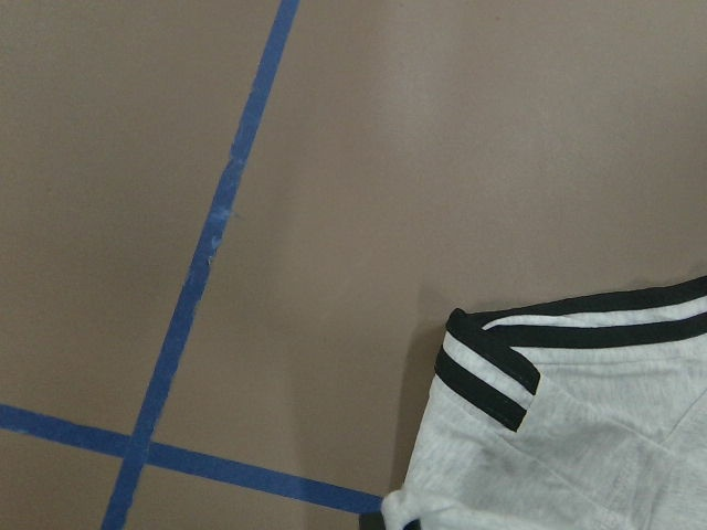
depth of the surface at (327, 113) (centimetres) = 28.2
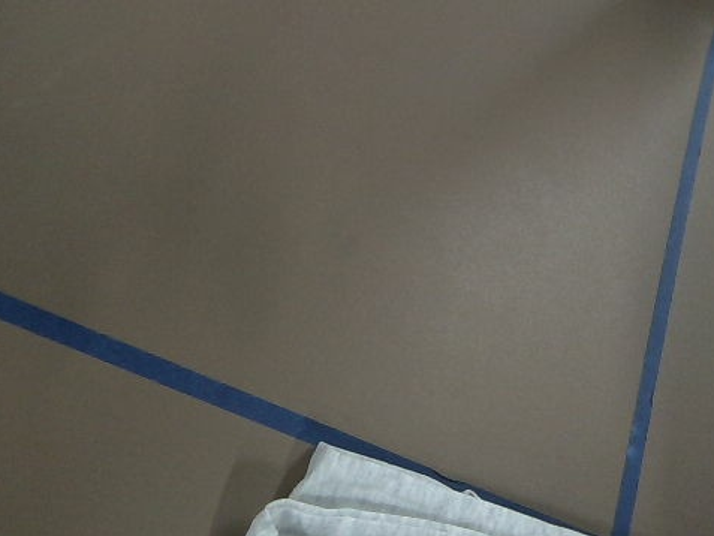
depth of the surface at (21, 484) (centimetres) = 26.6
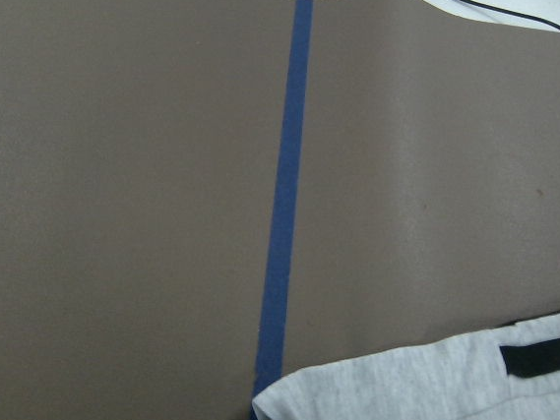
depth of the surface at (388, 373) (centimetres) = 17.0
